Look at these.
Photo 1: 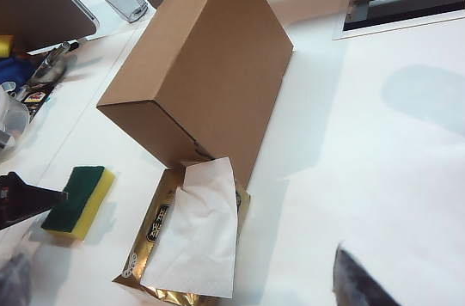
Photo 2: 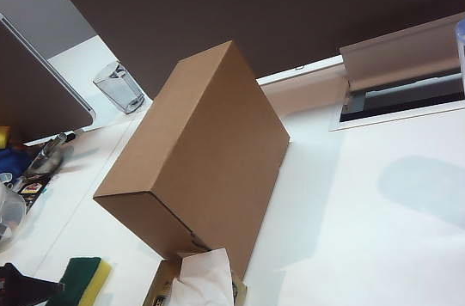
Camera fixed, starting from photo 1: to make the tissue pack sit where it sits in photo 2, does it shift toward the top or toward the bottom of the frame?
Toward the bottom
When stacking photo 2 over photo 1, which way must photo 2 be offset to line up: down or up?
Up
